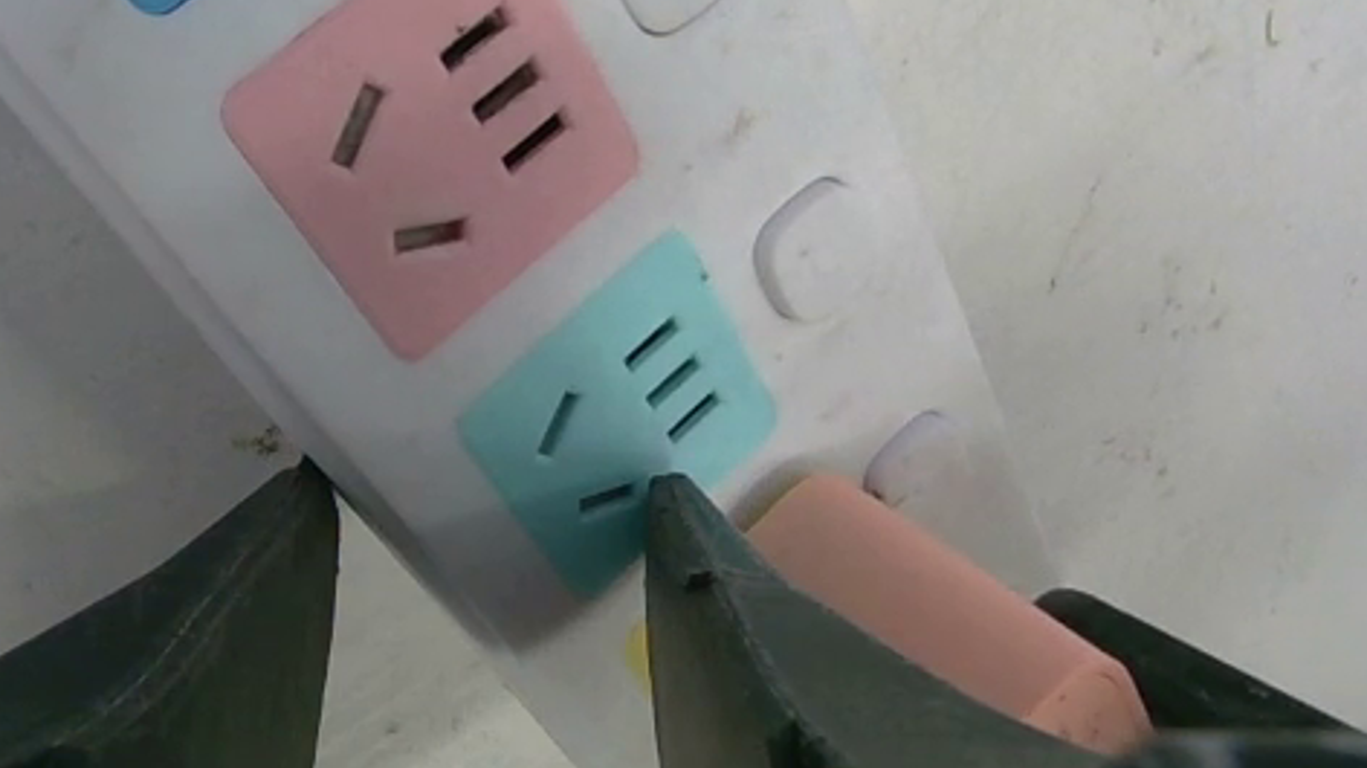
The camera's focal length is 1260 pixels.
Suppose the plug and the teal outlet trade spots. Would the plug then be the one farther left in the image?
yes
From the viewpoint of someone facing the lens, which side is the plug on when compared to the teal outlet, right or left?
left
